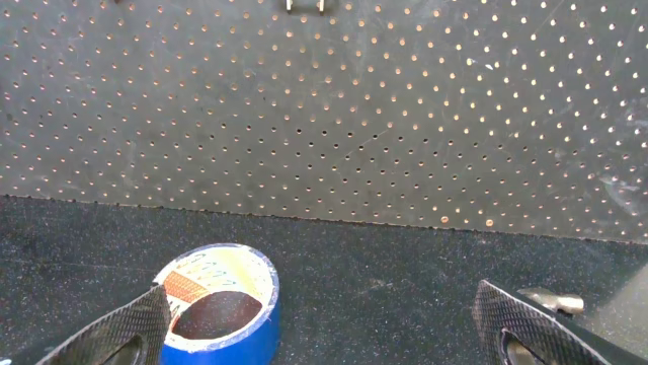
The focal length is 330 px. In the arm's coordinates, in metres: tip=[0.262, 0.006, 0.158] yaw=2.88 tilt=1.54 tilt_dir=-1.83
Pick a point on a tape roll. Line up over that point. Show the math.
Tape roll: at (224, 268)
Spot straight below the gripper: below the image
Gap right in the image ≈ -0.076 m
Gap up in the image ≈ 0.128 m
Image right, in the arm's axes = (cos(yaw), sin(yaw)) = (cos(2.88), sin(2.88)) = (-0.966, 0.259)
Image up, in the arm's axes = (-sin(yaw), cos(yaw)) = (-0.259, -0.966)
Move = gap right × image right + gap up × image up = -0.076 × (-0.966, 0.259) + 0.128 × (-0.259, -0.966) = (0.040, -0.143) m
Target = tip + move = (0.262, 0.006) + (0.040, -0.143) = (0.302, -0.137) m
Distance to move = √(0.040² + (-0.143)²) = 0.148 m
Lined up to begin with (within 0.02 m)? 0.148 ≥ 0.02, so no
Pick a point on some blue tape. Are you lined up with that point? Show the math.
Blue tape: at (248, 349)
Spot straight below the gripper: below the image
Gap right in the image ≈ -0.039 m
Gap up in the image ≈ 0.052 m
Image right, in the arm's axes = (cos(yaw), sin(yaw)) = (cos(2.88), sin(2.88)) = (-0.966, 0.259)
Image up, in the arm's axes = (-sin(yaw), cos(yaw)) = (-0.259, -0.966)
Move = gap right × image right + gap up × image up = -0.039 × (-0.966, 0.259) + 0.052 × (-0.259, -0.966) = (0.024, -0.060) m
Target = tip + move = (0.262, 0.006) + (0.024, -0.060) = (0.286, -0.054) m
Distance to move = √(0.024² + (-0.060)²) = 0.065 m
Lined up (within 0.02 m)? 0.065 ≥ 0.02, so no
